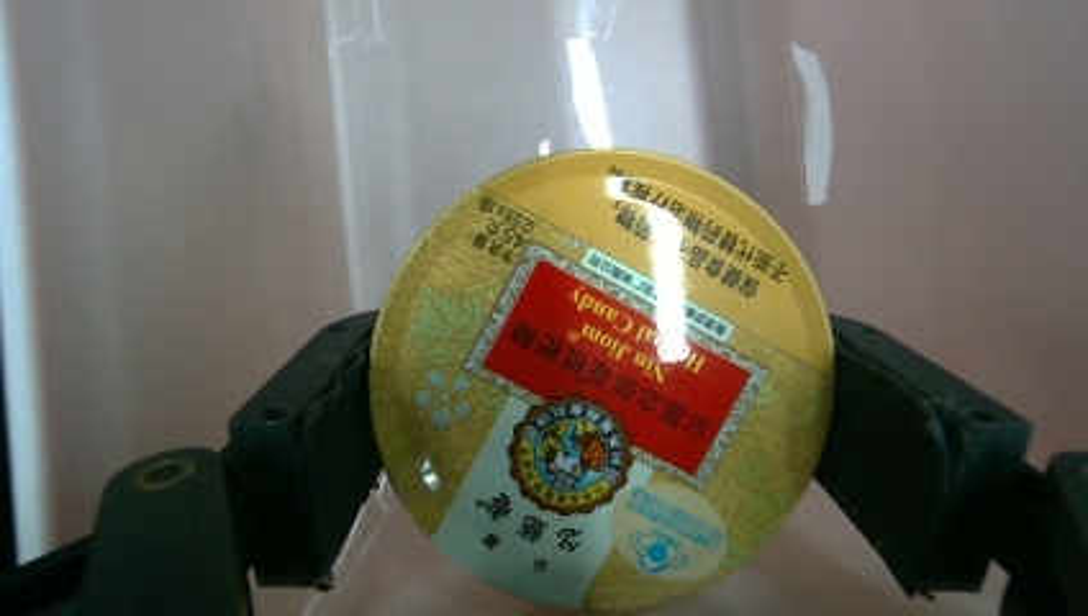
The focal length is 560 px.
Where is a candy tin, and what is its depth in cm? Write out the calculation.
Position in the image: (601, 360)
Edge pixels: (370, 381), (830, 381)
Size in the image = 830 − 370 = 460 px
Real size ≈ 6.7 cm
Depth = focal length × real size ÷ size in the image = 560 × 6.7 ÷ 460 = 8.2 cm
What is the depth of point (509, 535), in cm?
8.1
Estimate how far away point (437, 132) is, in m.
0.19
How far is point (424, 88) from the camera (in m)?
0.19
